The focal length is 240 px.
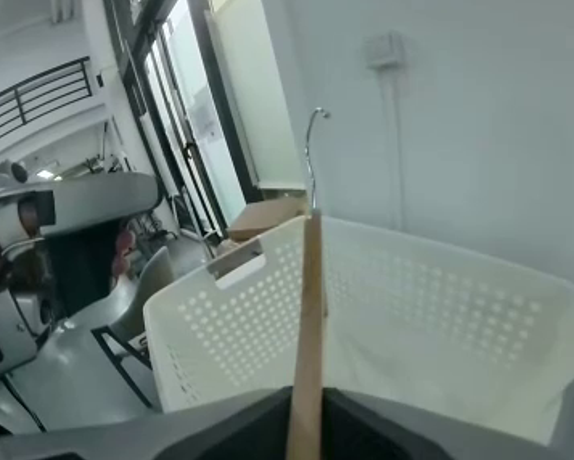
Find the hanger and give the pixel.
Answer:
[306, 372]

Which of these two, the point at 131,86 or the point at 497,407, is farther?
the point at 131,86

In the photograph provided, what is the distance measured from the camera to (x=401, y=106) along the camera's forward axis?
0.564 m

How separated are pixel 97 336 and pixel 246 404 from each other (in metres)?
1.230

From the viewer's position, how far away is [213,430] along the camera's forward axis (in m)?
0.059

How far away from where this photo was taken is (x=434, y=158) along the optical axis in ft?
1.797

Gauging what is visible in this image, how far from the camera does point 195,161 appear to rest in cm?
230.5

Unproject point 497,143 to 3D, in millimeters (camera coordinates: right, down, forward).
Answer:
(453, -208, 418)

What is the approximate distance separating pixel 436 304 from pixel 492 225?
0.437m

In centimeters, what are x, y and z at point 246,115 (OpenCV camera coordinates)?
(-27.5, -77.7, 159.7)

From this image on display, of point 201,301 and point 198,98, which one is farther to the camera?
point 198,98

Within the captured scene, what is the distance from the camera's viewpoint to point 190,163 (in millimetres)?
2412

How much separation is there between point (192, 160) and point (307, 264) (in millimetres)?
2518

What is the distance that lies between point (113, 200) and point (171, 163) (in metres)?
3.068

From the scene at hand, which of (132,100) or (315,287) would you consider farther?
(132,100)

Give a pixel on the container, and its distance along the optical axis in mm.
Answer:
(470, 324), 198 mm

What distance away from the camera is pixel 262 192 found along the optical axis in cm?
188.0

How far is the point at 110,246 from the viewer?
0.160 meters

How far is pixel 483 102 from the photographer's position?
0.411m
